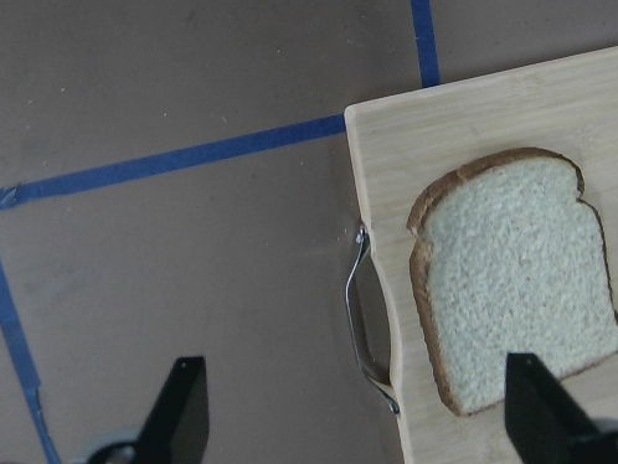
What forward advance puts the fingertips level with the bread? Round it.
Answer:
approximately 0.14 m
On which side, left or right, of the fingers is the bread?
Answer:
right
